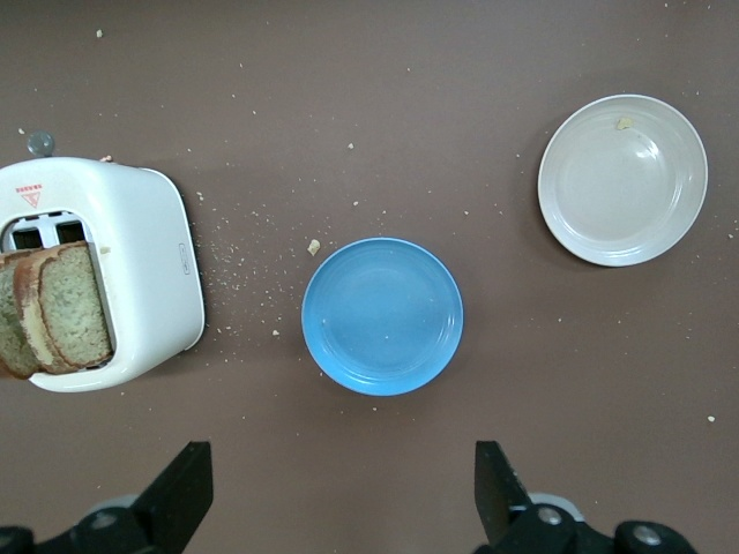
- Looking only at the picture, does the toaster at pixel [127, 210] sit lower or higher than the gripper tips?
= Higher.
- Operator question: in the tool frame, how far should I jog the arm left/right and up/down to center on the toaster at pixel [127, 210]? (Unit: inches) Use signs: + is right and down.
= [-9, -4]
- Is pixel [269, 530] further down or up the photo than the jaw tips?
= Down.
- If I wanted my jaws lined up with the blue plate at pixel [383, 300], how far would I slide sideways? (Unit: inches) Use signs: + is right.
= 1
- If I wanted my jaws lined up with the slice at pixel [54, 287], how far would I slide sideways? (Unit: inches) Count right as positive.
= -10
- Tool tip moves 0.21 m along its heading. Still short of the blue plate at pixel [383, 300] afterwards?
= Yes.
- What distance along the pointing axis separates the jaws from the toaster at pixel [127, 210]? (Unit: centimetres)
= 27
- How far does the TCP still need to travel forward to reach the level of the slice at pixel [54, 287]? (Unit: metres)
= 0.20
